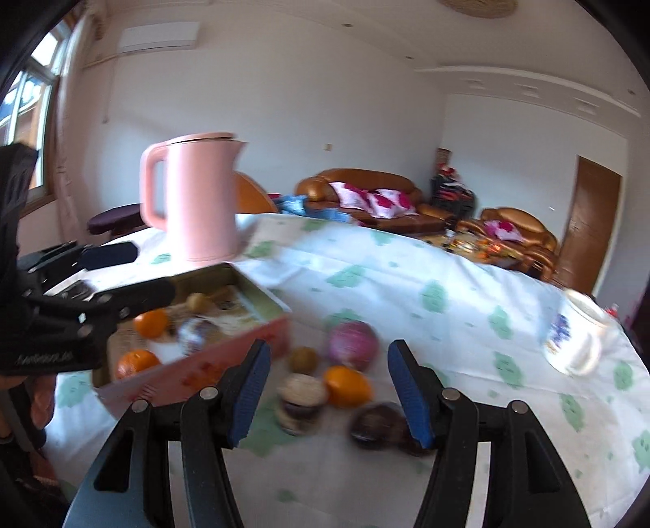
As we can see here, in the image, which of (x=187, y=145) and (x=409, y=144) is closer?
(x=187, y=145)

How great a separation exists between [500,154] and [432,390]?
14.951 ft

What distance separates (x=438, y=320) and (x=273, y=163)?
260.8cm

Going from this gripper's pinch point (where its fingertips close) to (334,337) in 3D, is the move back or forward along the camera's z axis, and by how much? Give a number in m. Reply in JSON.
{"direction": "forward", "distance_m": 0.095}

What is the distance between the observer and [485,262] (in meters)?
1.564

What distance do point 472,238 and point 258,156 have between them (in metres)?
2.331

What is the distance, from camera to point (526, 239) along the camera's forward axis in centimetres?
259.2

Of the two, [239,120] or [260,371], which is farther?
[239,120]

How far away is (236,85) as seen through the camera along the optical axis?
179.8 cm

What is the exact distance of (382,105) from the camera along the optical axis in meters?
2.842

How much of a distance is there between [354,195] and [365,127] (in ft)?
4.178

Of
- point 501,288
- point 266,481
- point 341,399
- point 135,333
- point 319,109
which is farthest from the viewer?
point 319,109

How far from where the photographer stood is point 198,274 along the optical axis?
29.8cm

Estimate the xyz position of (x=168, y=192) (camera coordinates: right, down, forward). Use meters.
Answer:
(-0.278, -0.153, 0.350)

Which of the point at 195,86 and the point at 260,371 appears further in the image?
the point at 195,86

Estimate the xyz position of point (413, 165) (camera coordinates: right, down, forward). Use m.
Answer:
(1.412, -1.893, 3.633)

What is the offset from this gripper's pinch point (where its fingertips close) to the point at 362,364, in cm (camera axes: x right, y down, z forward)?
(2.9, 3.8, 8.0)

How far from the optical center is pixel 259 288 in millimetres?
271

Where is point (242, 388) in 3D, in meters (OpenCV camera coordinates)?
(-0.030, 0.038, 0.078)

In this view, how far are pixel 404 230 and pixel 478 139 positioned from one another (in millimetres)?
2662

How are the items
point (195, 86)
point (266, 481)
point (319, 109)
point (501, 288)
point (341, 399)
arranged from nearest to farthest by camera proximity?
point (266, 481)
point (341, 399)
point (501, 288)
point (195, 86)
point (319, 109)

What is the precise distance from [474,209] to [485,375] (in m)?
4.366

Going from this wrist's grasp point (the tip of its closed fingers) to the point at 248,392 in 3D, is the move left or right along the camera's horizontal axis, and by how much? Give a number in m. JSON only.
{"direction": "left", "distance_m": 0.030}

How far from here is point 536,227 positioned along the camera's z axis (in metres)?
2.562

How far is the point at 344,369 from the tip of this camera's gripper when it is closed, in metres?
0.078

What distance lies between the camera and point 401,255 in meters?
0.417

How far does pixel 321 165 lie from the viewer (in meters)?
2.774
